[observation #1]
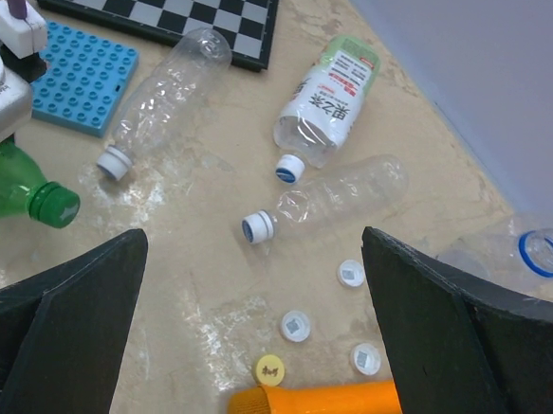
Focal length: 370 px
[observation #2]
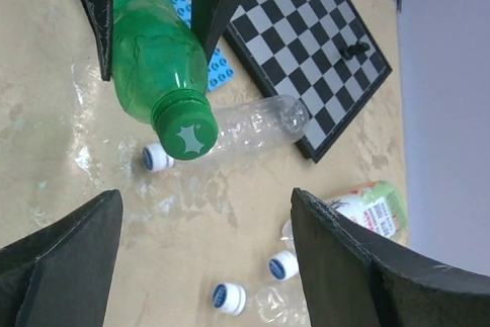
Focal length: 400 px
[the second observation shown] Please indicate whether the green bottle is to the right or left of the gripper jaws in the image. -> Left
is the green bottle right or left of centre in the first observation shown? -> Left
